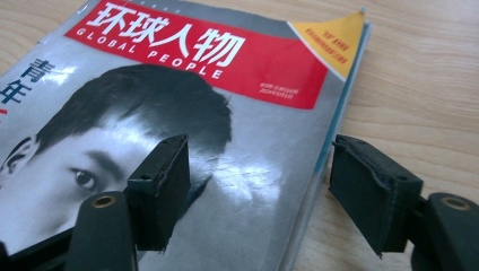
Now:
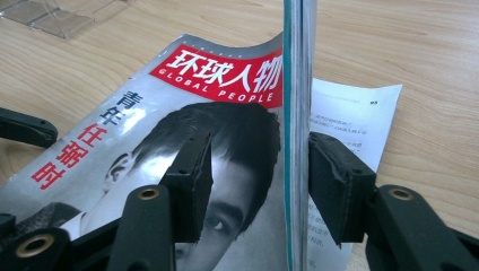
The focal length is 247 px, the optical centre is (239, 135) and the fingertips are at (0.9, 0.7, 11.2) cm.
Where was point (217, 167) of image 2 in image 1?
[140, 146]
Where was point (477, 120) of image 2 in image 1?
[461, 56]
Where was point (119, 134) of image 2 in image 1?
[22, 115]
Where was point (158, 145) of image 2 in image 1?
[69, 122]
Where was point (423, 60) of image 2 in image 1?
out of view
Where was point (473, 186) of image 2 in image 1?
[455, 138]
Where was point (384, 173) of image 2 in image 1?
[348, 131]
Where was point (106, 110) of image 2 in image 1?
[7, 84]
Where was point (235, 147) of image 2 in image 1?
[166, 120]
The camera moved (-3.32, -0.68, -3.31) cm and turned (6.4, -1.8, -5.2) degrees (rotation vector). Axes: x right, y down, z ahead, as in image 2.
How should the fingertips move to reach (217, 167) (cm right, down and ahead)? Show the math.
In image 1: (140, 146)
Lens distortion: small
With the camera's turn undone = (140, 146) rotated by (-6.4, 1.8, 5.2) degrees = (146, 165)
Parallax in x = 146 - 217 = -71 px
Pixels from centre = 146 - 239 = -93 px
Depth = (focal length · move right - pixels from centre · move ahead) / parallax = (247 · (-3.32) - (-93) · (-3.31)) / (-71) = (-820.04 - 307.83) / (-71) = -1127.87 / (-71) = 15.9 cm
Right of the camera = (x - centre x) · depth / focal length = (217 - 239) · 15.9 / 247 = -1.4 cm
Down from the camera = (y - centre y) · depth / focal length = (167 - 135) · 15.9 / 247 = 2.1 cm
From the fingertips = (right, down, depth) - fingertips = (-1.4, 2.1, 15.9) - (0.9, 0.7, 11.2) = (-2.3, 1.4, 4.7) cm
Between the fingers? no
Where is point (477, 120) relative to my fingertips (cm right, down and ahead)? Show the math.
In image 1: (461, 56)
Lens distortion: small
With the camera's turn undone = (461, 56) rotated by (-6.4, 1.8, 5.2) degrees = (475, 104)
Parallax in y = 104 - 120 = -16 px
Pixels from centre = 104 - 135 = -31 px
Depth = (focal length · move down - pixels from centre · move ahead) / parallax = (247 · (-0.68) - (-31) · (-3.31)) / (-16) = (-167.96 - 102.61) / (-16) = -270.57 / (-16) = 16.9 cm
Right of the camera ≈ 16.5 cm
Down from the camera ≈ -1.0 cm
From the fingertips = (right, down, depth) - fingertips = (16.5, -1.0, 16.9) - (0.9, 0.7, 11.2) = (15.6, -1.7, 5.7) cm
Between the fingers? no
